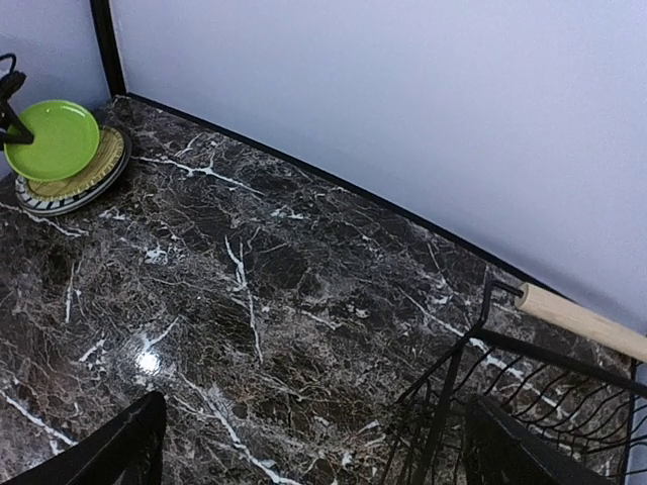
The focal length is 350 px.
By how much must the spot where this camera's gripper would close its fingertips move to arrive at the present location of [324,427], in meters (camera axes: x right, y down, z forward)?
(0.010, 0.130, 0.214)

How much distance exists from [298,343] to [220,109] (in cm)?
42.9

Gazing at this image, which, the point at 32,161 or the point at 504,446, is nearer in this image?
the point at 504,446

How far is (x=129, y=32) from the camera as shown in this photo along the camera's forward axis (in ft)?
1.74

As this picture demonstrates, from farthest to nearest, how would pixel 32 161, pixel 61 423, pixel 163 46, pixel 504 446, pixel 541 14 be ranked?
1. pixel 163 46
2. pixel 32 161
3. pixel 61 423
4. pixel 541 14
5. pixel 504 446

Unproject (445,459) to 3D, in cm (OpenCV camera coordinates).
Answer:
(13.6, 22.4, 29.3)

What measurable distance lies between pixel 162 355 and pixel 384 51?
16.81 inches

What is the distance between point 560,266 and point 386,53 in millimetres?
391

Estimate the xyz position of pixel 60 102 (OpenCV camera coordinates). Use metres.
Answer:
(-0.396, -0.220, 0.409)

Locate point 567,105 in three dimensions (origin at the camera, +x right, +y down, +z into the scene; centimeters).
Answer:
(27.9, -15.1, 28.9)

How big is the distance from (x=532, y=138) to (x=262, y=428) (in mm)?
433

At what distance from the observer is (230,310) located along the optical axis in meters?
0.37

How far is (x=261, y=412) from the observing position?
310 millimetres

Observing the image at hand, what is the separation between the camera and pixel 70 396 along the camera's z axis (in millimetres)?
283

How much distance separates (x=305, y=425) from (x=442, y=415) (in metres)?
0.17

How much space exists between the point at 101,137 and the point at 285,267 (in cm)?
37.8

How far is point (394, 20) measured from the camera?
330 millimetres

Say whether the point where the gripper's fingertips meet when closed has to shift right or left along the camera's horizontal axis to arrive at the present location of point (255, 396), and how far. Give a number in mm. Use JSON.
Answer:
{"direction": "left", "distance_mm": 59}

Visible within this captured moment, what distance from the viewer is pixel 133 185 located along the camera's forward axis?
0.47 meters

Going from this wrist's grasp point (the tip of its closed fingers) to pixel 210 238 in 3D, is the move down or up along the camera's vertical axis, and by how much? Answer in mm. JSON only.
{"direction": "up", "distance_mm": 57}

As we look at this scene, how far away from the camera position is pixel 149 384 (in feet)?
1.02

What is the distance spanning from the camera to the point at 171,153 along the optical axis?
0.52 meters

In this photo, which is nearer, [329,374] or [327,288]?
[329,374]

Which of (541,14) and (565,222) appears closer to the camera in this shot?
(541,14)

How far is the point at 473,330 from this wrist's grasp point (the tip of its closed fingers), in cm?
16.7

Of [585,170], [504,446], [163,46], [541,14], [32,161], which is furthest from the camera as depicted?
[163,46]

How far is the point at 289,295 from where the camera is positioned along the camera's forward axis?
0.39m
